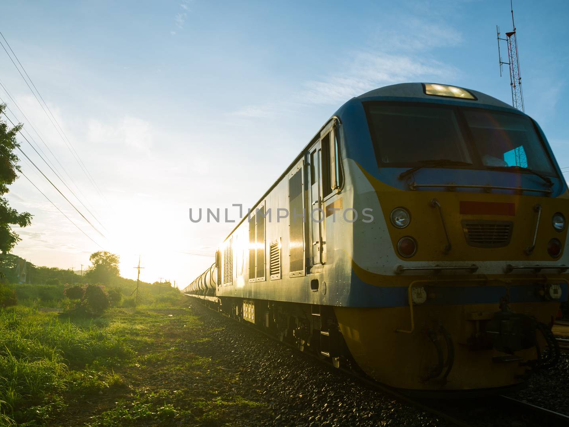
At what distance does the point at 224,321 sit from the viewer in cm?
1795

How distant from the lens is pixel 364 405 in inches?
184

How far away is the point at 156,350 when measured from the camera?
10.1m

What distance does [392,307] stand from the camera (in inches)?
155

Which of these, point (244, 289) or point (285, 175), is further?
point (244, 289)

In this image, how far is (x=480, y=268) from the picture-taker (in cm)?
404

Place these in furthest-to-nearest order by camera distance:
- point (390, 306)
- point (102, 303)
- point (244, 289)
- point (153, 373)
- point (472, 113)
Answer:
point (102, 303) → point (244, 289) → point (153, 373) → point (472, 113) → point (390, 306)

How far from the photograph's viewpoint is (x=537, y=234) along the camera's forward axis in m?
4.26

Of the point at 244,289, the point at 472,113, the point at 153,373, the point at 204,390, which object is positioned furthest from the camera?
the point at 244,289

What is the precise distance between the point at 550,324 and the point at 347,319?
2.23 metres

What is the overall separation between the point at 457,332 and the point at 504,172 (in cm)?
181

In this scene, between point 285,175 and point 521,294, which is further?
point 285,175

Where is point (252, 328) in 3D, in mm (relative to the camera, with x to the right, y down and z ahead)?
(-1136, 4018, 14066)

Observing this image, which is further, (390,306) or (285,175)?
(285,175)

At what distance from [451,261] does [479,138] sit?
165cm

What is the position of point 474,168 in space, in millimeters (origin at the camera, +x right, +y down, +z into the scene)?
(2053, -483, 4364)

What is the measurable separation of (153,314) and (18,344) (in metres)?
18.1

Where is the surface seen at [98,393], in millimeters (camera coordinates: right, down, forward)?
(-2724, 2641, 5871)

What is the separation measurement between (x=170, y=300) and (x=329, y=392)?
47.3 metres

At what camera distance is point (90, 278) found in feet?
252

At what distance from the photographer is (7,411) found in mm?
4677

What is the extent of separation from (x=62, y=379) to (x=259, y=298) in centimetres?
430

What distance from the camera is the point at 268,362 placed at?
25.5 feet
